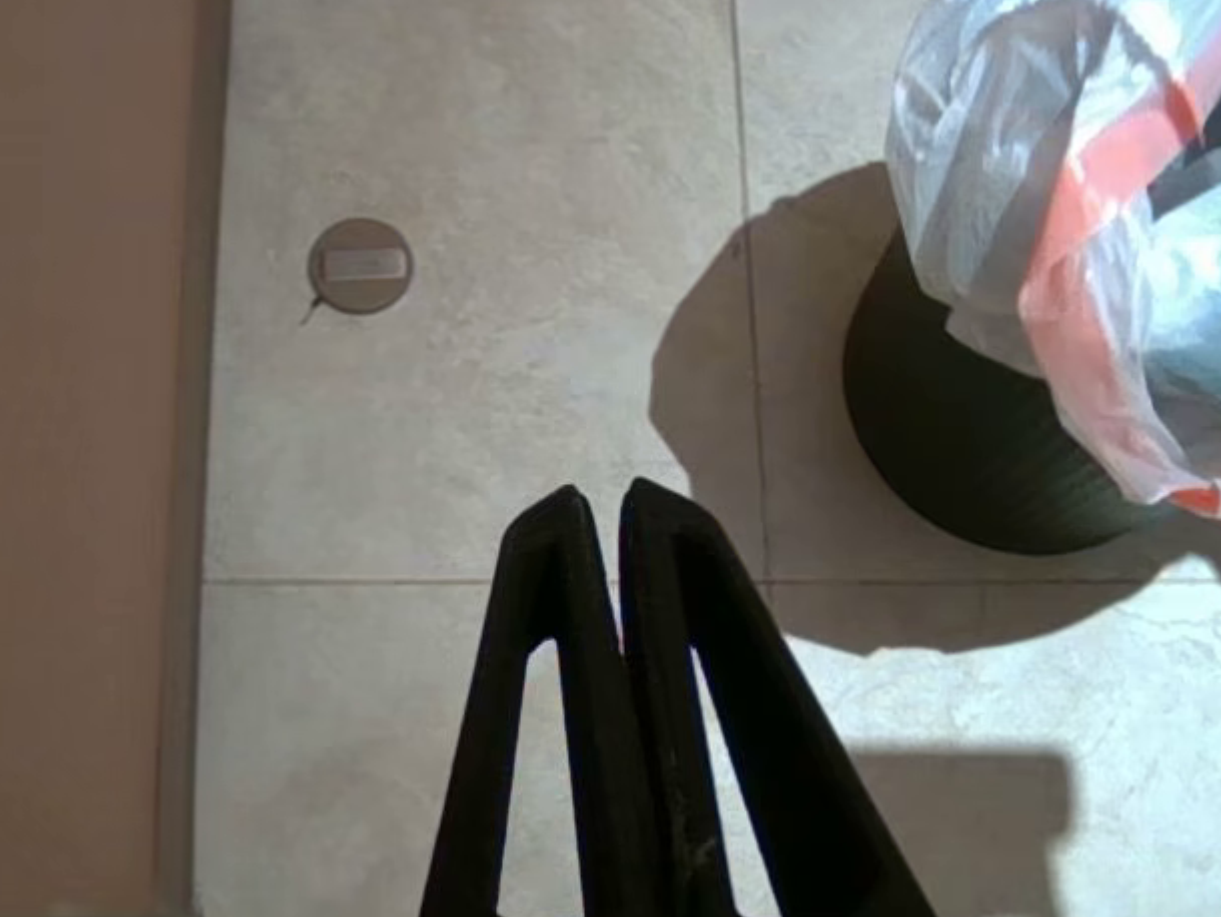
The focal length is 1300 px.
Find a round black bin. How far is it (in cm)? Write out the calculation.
Pixel: (975, 453)
Edges: (853, 318), (1077, 549)
Size in pixels = √((1077 - 853)² + (549 - 318)²) = 322 px
True size ≈ 17.2 cm
Depth = focal length · true size / size in pixels = 1300 · 17.2 / 322 = 69.4 cm
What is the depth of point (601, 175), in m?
0.793
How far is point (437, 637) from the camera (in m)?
0.697
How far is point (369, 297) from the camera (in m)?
0.760
